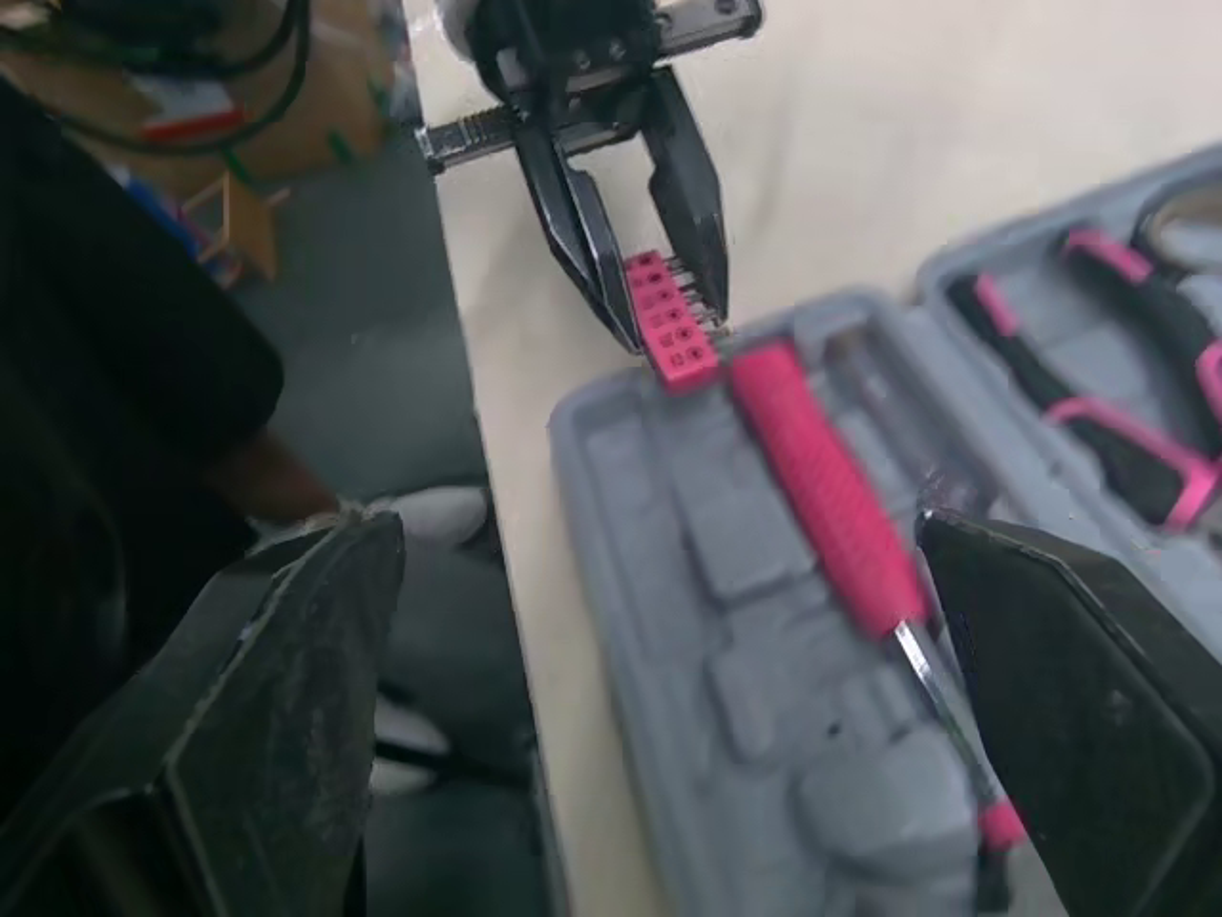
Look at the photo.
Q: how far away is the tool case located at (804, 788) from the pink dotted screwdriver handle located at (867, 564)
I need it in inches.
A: Around 2.3 inches, point to point.
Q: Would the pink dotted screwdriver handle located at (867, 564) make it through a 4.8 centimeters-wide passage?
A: yes
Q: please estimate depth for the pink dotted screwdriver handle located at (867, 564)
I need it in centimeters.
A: Roughly 19.6 centimeters from the viewpoint.
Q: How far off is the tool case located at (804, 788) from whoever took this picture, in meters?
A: Looks like 0.177 meters.
